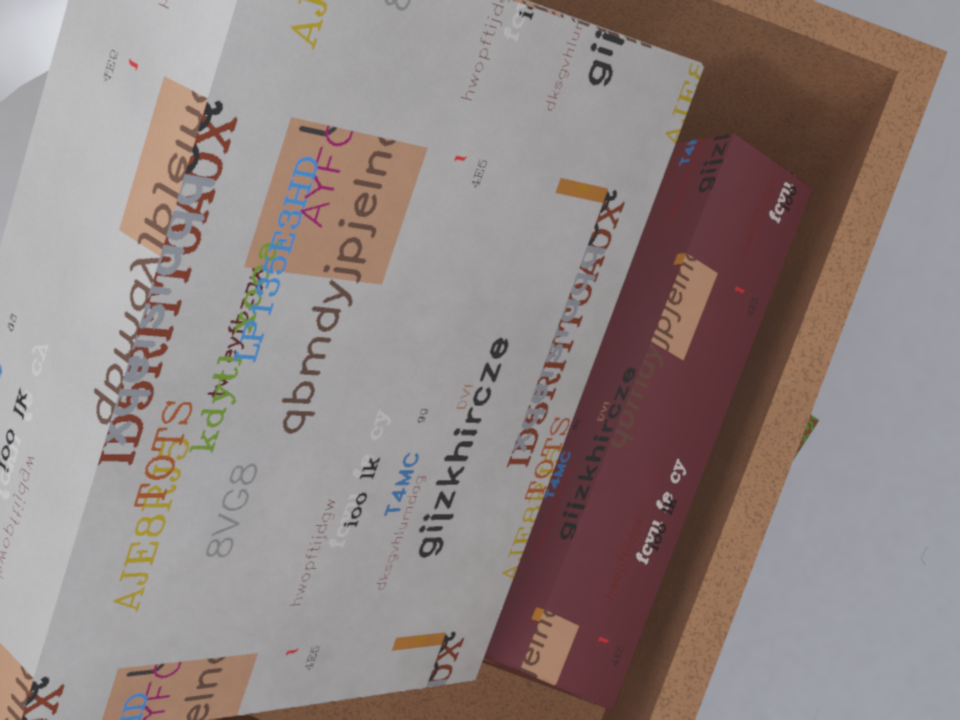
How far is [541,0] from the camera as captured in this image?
0.555 meters

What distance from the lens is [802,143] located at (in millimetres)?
582

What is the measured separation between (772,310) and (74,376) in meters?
0.319

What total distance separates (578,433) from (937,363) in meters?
0.219

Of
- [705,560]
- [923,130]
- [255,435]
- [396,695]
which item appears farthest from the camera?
[923,130]

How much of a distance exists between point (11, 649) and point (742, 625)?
13.54 inches

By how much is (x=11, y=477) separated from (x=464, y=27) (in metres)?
0.151

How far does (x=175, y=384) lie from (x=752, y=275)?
227 millimetres

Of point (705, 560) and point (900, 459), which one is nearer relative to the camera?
point (705, 560)

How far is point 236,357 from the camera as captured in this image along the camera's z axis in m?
0.363

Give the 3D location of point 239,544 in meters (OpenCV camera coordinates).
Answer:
(-0.060, 0.046, 0.389)

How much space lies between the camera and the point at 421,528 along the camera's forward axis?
436 mm

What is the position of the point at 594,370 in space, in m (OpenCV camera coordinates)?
(0.038, 0.003, 0.512)

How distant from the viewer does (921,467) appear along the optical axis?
0.644 metres

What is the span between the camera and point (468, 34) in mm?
373

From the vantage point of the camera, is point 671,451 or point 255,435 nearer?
point 255,435

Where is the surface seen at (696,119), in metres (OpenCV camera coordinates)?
(0.083, -0.093, 0.601)

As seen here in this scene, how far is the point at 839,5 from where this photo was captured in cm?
68.3

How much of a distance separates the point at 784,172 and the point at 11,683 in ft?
0.968

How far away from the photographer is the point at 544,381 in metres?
0.448

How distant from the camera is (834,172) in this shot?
1.885 feet

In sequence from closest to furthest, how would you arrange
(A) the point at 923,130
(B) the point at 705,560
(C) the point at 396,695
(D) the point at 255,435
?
(D) the point at 255,435 → (B) the point at 705,560 → (C) the point at 396,695 → (A) the point at 923,130
